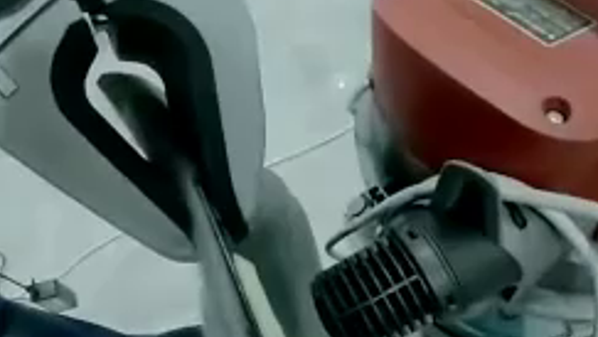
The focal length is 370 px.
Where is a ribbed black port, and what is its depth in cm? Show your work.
Location: (372, 298)
Opposite edges: (324, 326), (420, 271)
Size in pixels = sqrt((420 - 324)**2 + (326 - 271)**2) = 111 px
Real size ~ 5.0 cm
Depth = focal length * real size / size in pixels = 370 * 5.0 / 111 = 16.7 cm
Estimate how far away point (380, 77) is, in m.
0.214
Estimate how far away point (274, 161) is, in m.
0.772
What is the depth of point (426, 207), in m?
0.176
